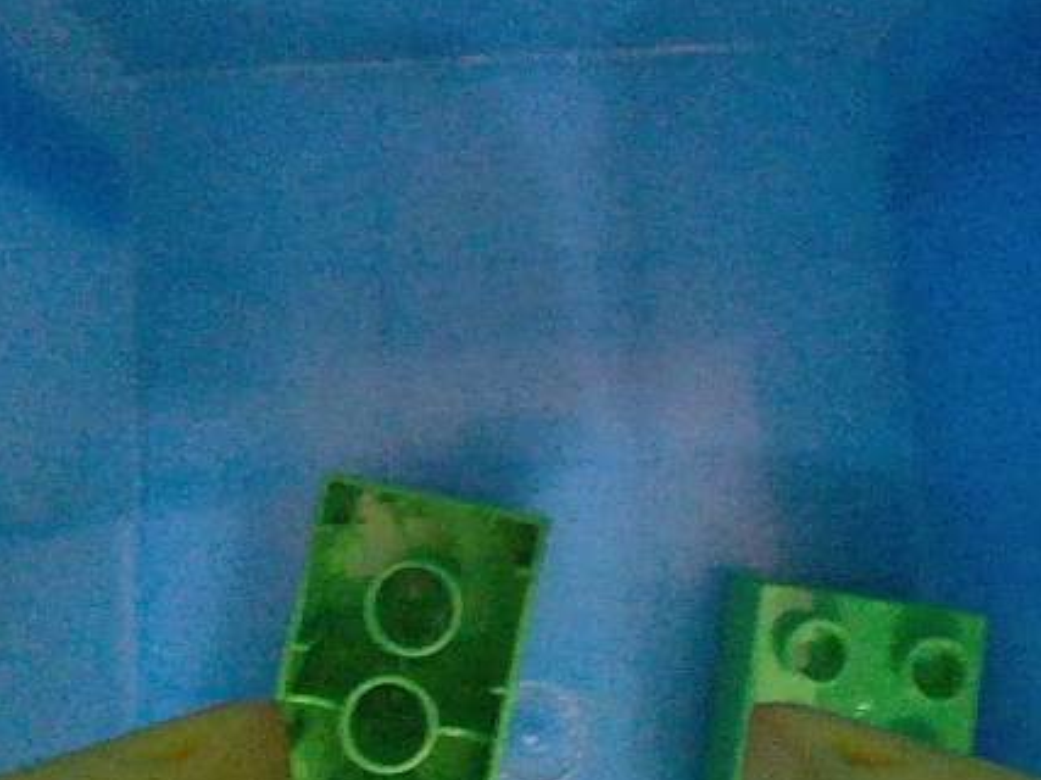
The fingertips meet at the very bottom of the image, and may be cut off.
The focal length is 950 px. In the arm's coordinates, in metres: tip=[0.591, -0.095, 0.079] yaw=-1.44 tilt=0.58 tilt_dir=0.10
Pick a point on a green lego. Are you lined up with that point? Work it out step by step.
Green lego: at (415, 600)
Going straight down, the gripper lands at: (508, 687)
Gap right in the picture ≈ -0.014 m
Gap up in the picture ≈ 0.012 m
Picture right, in the arm's axes = (cos(yaw), sin(yaw)) = (cos(-1.44), sin(-1.44)) = (0.130, -0.991)
Picture up, in the arm's axes = (-sin(yaw), cos(yaw)) = (0.991, 0.130)
Move = gap right · picture right + gap up · picture up = -0.014 · (0.130, -0.991) + 0.012 · (0.991, 0.130) = (0.010, 0.015) m
Target = tip + move = (0.591, -0.095) + (0.010, 0.015) = (0.601, -0.080) m
Length of the move = √(0.010² + 0.015²) = 0.018 m
Lined up (within 0.02 m)? 0.018 < 0.02, so yes
